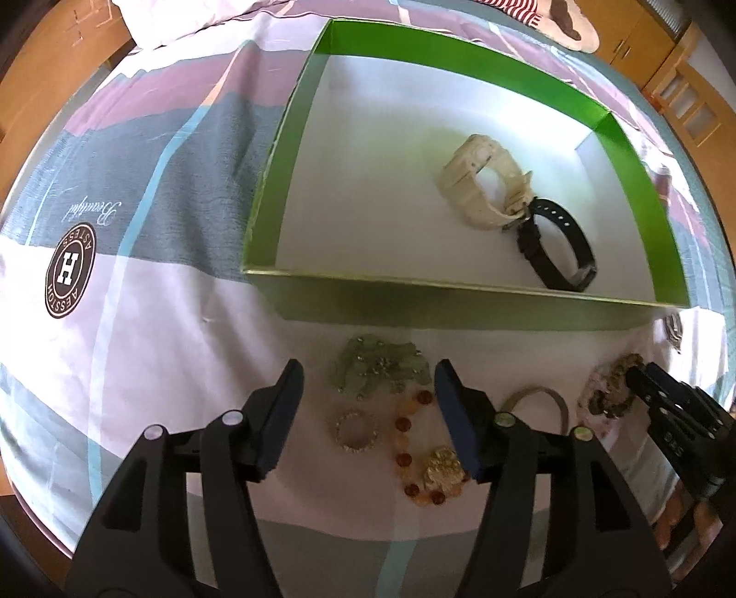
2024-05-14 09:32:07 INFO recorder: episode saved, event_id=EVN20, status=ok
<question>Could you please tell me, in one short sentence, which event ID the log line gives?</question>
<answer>The event ID is EVN20.</answer>
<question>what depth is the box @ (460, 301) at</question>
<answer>9.5cm.</answer>
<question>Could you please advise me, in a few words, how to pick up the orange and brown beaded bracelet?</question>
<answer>Lift gently, without stretching it.</answer>
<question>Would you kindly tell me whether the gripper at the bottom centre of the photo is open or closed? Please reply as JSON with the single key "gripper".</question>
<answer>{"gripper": "open"}</answer>
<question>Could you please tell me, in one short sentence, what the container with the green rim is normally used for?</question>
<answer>It is normally used for storing or holding things.</answer>
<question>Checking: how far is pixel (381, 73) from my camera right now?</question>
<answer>18.1cm.</answer>
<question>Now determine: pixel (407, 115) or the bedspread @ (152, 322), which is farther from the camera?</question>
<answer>Pixel (407, 115).</answer>
